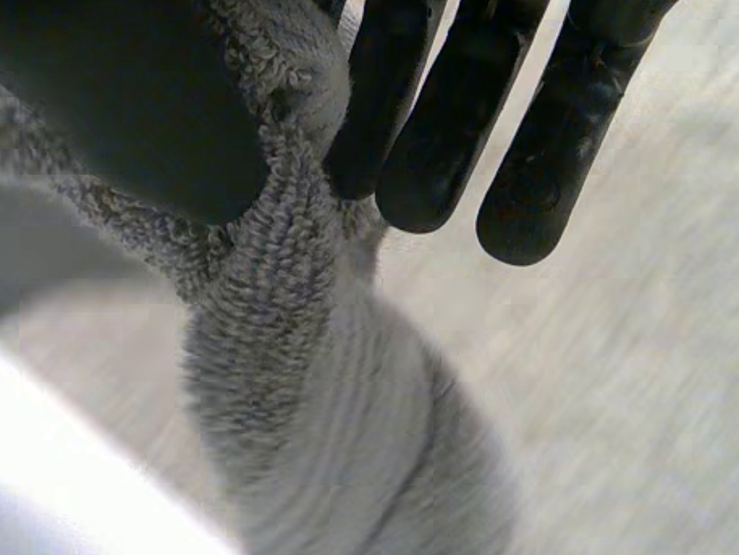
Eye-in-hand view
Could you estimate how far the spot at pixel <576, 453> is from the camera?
around 569 millimetres
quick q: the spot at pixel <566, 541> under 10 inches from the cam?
no
